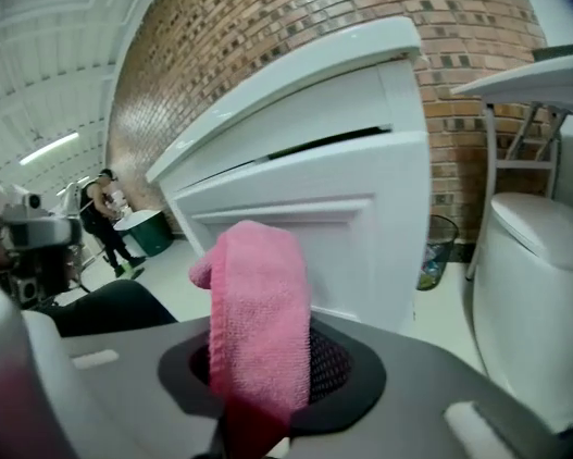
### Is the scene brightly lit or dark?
The scene is brightly lit, with a lit tube light visible on the ceiling.

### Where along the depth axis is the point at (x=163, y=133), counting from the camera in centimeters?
Along the camera's viewing axis, the point at (x=163, y=133) is 114.5 centimetres out.

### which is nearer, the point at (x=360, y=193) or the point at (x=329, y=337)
In the comparison between the point at (x=360, y=193) and the point at (x=329, y=337), the closer to the camera is the point at (x=329, y=337).

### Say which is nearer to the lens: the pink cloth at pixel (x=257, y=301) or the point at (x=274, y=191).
Weighing the pink cloth at pixel (x=257, y=301) against the point at (x=274, y=191) for camera distance, the nearer is the pink cloth at pixel (x=257, y=301).

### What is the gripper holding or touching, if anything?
It appears to be holding a pink cloth.

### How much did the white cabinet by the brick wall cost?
The photo can't tell us what the cabinet cost.

